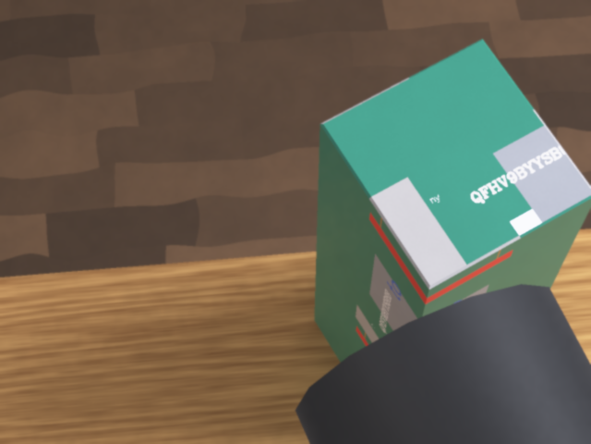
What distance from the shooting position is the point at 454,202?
44.8 centimetres

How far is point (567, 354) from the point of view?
0.310m

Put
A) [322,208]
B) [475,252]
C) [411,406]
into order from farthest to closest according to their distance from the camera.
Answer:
[322,208] > [475,252] > [411,406]

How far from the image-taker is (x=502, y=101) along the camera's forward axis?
0.463m

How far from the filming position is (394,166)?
0.454 meters

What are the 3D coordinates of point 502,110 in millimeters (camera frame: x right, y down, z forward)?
(71, -38, 462)

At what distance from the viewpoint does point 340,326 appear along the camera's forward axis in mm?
602

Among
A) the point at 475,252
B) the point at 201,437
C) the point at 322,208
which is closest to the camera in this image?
the point at 475,252

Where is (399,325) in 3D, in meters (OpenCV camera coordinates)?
(0.038, 0.038, 0.499)

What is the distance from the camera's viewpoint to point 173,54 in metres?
1.730

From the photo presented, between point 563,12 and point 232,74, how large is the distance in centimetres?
44.0

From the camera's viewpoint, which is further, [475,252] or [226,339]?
[226,339]

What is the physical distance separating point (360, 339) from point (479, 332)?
0.276m

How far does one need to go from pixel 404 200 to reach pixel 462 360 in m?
0.155

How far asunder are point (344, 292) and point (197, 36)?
1.221m

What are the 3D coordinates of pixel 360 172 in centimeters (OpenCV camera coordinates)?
(2.2, -1.7, 45.3)

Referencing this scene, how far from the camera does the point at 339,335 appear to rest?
24.16 inches

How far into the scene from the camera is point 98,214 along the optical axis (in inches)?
64.70

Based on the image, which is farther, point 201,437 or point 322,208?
point 201,437

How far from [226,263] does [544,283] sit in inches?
7.68

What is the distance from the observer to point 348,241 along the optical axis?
507 millimetres

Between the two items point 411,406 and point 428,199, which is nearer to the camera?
point 411,406

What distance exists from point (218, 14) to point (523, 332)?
1.485 meters
